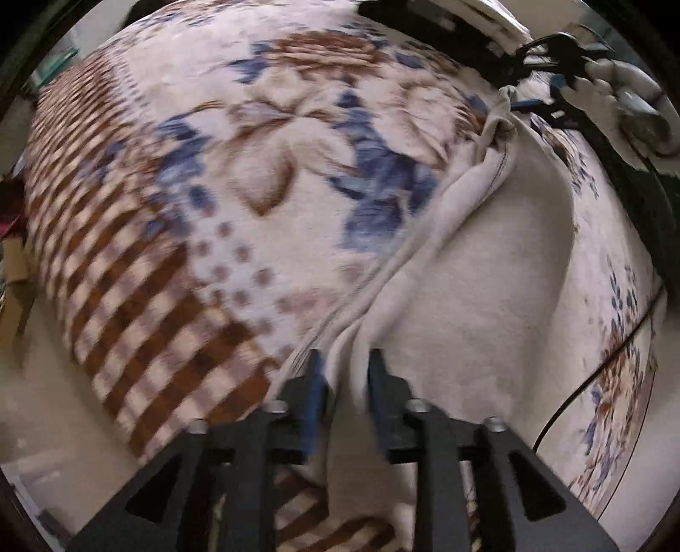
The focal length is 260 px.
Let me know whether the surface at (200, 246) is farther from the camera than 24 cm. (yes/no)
No.
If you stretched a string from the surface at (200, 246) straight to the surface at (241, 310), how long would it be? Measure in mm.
Around 48 mm.
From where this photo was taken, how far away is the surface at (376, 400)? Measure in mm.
Around 83 mm.
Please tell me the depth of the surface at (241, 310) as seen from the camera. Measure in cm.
Around 13.1 cm.
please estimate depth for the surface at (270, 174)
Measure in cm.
Around 15.5 cm.
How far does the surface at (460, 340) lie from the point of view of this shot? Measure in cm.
Around 13.8 cm.
